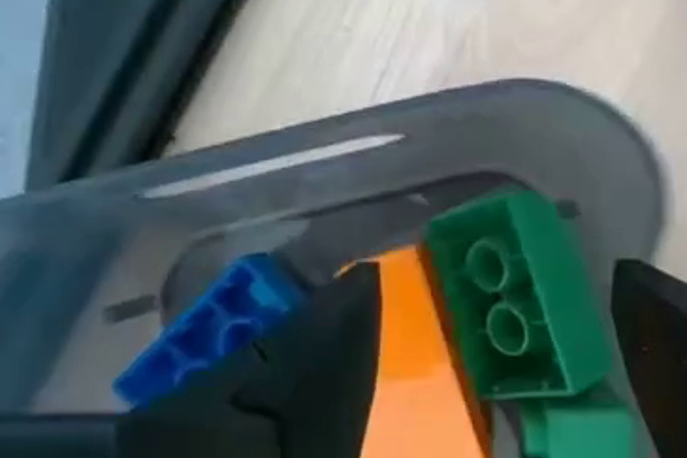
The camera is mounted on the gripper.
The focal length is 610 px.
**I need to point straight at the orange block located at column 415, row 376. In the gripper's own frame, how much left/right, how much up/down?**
left: 15mm / down: 29mm

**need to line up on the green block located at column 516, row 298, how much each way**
right: 6mm / down: 9mm

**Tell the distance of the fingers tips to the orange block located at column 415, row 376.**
34mm

